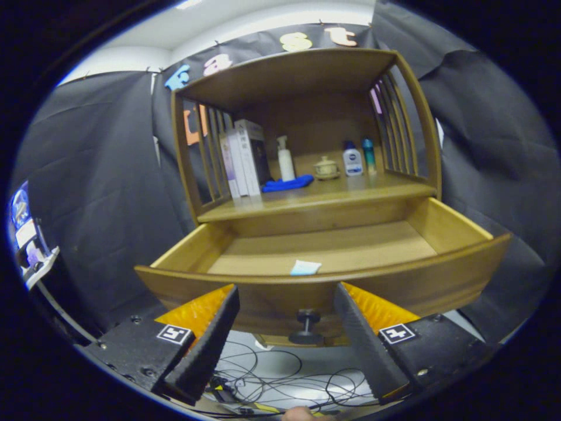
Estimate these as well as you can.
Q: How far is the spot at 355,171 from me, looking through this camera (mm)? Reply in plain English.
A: The distance between the lens and the spot at 355,171 is 594 millimetres.
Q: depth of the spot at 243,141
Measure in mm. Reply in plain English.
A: Measured from the camera, the spot at 243,141 is 513 millimetres away.
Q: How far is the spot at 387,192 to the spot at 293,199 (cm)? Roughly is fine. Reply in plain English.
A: Going straight from the spot at 387,192 to the spot at 293,199 covers 20 centimetres.
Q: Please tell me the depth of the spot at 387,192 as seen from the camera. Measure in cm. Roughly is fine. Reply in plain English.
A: The z-distance from the camera to the spot at 387,192 is 33 centimetres.
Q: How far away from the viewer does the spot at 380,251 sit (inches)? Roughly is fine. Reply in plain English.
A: The depth of the spot at 380,251 is 13 inches.
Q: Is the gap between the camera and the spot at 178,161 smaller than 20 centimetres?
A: no
